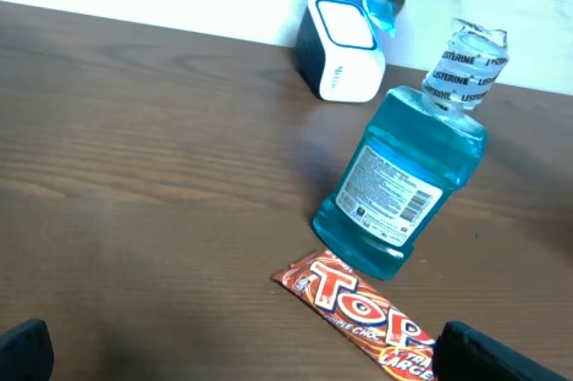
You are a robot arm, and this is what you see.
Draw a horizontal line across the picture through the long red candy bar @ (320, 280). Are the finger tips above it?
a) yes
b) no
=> b
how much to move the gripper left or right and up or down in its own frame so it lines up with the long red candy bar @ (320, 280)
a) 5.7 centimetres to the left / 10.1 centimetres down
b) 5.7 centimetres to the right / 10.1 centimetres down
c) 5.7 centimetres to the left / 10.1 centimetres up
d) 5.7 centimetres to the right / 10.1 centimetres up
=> b
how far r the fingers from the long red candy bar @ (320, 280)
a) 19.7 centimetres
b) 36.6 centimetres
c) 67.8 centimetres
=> a
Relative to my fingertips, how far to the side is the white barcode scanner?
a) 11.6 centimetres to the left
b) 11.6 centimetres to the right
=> b
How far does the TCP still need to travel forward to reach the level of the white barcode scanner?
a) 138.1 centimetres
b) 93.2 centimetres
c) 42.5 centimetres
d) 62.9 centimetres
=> c
